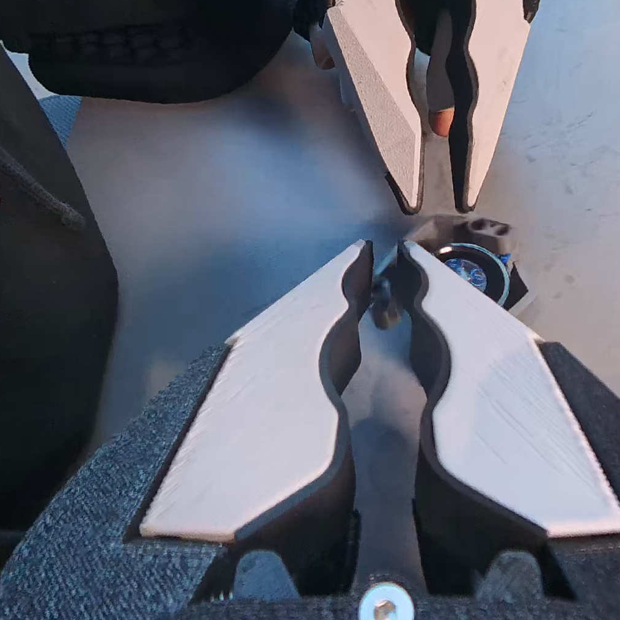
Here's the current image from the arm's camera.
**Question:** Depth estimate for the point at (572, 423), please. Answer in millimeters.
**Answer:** 73mm.

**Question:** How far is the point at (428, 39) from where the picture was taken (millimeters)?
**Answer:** 191mm.

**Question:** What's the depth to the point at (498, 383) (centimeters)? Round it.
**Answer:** 8cm.

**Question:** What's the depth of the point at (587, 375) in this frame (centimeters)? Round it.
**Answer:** 8cm.

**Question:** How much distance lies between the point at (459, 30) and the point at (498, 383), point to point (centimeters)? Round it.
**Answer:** 13cm.

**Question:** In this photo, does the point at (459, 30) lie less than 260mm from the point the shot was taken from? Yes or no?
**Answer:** Yes.

